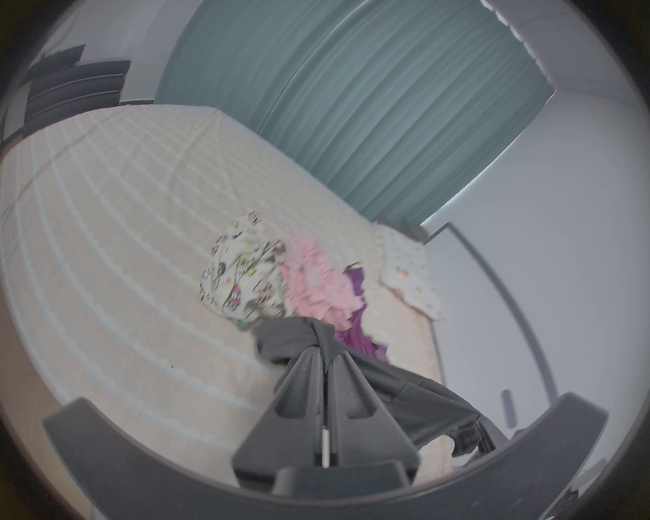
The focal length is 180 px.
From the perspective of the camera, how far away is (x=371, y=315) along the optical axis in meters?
0.607

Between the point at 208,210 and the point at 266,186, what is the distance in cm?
32.9

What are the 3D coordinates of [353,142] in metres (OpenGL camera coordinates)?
(0.241, 0.968, -1.272)

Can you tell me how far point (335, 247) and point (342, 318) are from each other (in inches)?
14.56

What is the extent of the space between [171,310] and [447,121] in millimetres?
1910

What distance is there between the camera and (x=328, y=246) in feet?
2.309

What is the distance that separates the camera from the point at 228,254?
0.315 meters

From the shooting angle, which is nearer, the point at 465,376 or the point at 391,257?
the point at 465,376

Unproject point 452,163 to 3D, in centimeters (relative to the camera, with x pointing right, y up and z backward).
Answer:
(111.6, 84.2, -119.9)

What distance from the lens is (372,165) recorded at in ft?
4.483

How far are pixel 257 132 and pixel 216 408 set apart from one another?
5.937 feet

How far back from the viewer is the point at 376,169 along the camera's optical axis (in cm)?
137.7

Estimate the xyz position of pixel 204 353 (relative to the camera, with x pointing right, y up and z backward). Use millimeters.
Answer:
(-203, -160, -243)

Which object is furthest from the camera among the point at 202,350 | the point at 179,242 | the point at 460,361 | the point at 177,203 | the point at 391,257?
the point at 391,257

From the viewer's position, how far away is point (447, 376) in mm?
597

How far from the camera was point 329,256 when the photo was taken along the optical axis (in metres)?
0.656

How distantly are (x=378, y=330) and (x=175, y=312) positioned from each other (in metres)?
0.585

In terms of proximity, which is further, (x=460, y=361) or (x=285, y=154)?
(x=285, y=154)

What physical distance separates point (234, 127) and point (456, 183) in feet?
6.007

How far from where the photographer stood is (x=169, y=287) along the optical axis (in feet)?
0.853

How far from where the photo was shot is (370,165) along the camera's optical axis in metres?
1.365

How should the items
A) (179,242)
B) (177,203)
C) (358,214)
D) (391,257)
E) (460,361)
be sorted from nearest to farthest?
(179,242) < (177,203) < (460,361) < (391,257) < (358,214)

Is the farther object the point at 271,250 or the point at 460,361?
the point at 460,361
